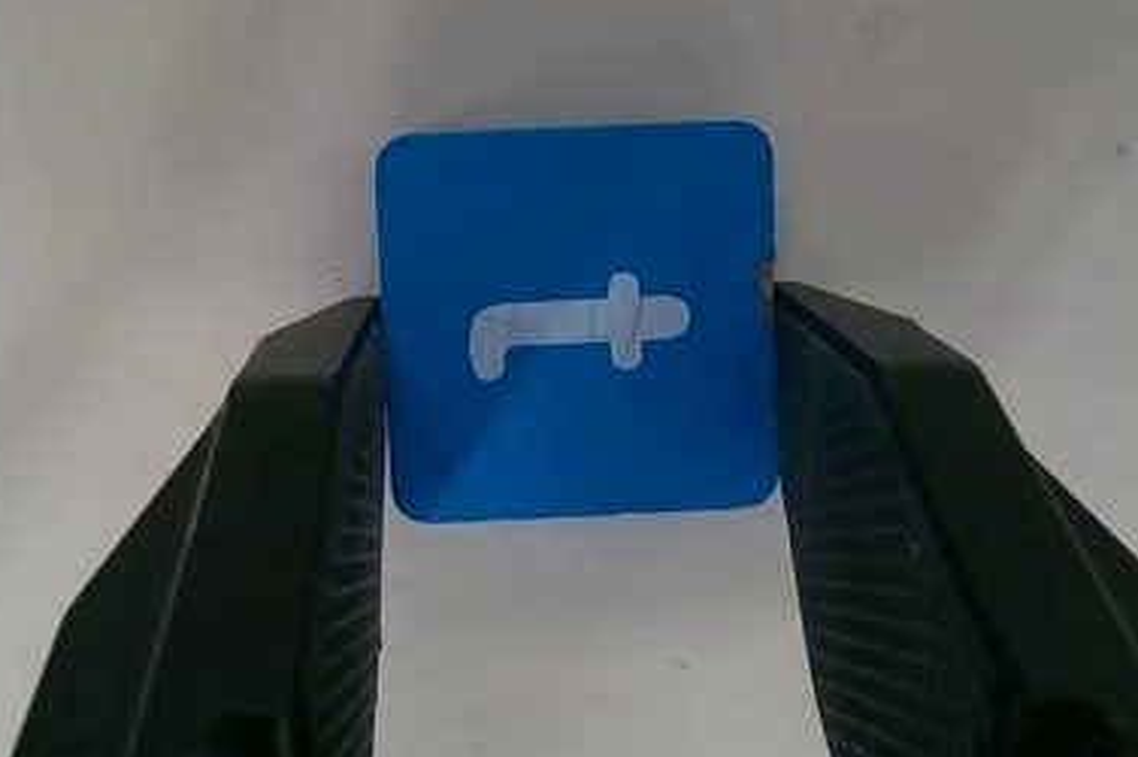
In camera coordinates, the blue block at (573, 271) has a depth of 9.6 cm.
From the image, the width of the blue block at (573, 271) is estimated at 3.1 cm.
